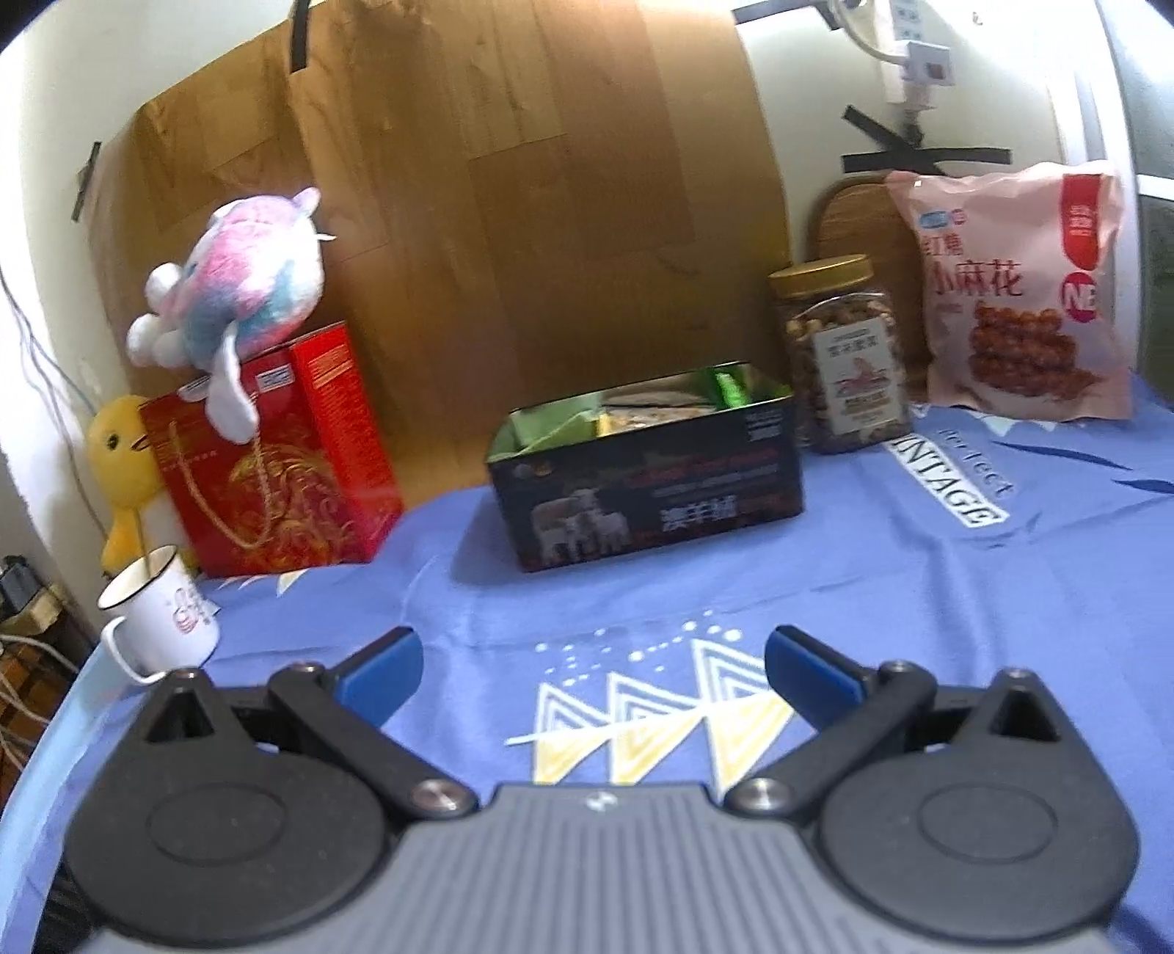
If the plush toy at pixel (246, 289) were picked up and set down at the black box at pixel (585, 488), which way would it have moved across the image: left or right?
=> right
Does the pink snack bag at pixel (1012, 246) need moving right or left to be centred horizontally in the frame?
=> left
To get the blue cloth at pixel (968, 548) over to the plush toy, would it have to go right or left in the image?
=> left
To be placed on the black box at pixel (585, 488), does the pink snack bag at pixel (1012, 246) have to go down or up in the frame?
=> down
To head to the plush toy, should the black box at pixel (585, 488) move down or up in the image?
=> up
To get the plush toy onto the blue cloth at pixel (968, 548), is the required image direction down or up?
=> down
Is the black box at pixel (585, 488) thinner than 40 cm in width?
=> yes
